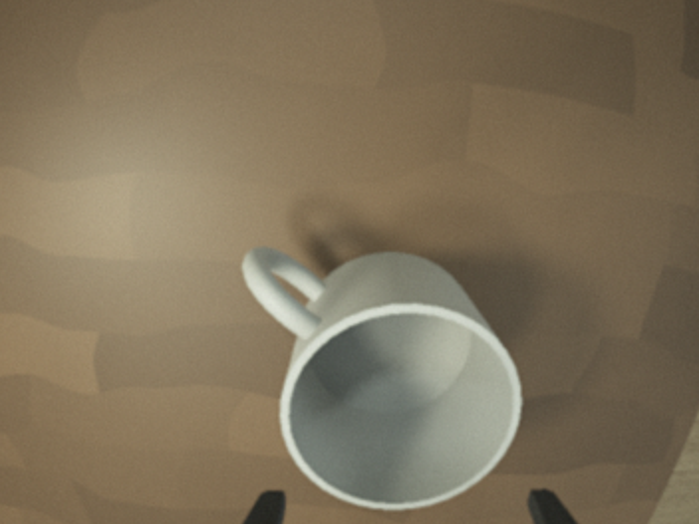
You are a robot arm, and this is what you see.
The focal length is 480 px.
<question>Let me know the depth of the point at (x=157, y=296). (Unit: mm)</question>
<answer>240 millimetres</answer>
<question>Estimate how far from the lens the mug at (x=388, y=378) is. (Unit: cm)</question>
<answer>24.7 centimetres</answer>
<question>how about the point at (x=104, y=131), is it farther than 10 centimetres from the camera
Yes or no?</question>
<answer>yes</answer>
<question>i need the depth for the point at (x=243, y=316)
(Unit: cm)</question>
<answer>24.3 centimetres</answer>
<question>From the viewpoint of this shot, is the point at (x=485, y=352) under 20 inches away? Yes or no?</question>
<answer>yes</answer>
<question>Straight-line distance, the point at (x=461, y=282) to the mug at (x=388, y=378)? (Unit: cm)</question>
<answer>6.3 centimetres</answer>
